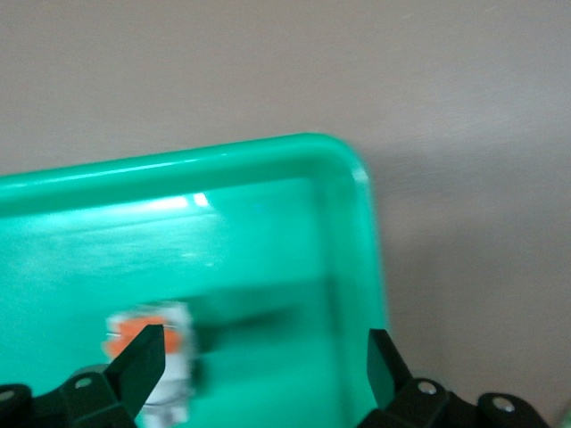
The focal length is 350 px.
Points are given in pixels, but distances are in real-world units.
[request] need distance the spot at pixel (159, 93) to the spot at pixel (348, 19)
Roughly is fine.
[reply] The actual distance between the spot at pixel (159, 93) and the spot at pixel (348, 19) is close to 113 millimeters.
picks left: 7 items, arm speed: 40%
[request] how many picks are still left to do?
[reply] there are 7 items left to pick.
[request] How far is it from the spot at pixel (197, 152) over to the green tray located at (179, 170)? Roughly is fine.
[reply] The estimated distance from the green tray located at (179, 170) to the spot at pixel (197, 152) is 13 millimeters.
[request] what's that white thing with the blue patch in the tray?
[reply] the patch is orange, not blue
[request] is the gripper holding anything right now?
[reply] no, its fingers are apart and it doesn't seem to be holding anything.
[request] How far from the camera would you say the spot at pixel (0, 197) is? Roughly is fine.
[reply] The depth of the spot at pixel (0, 197) is 169 millimeters.
[request] what depth is the green tray located at (179, 170) at
Roughly is fine.
[reply] The z-distance from the camera to the green tray located at (179, 170) is 172 millimeters.
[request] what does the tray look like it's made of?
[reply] it looks like shiny plastic.
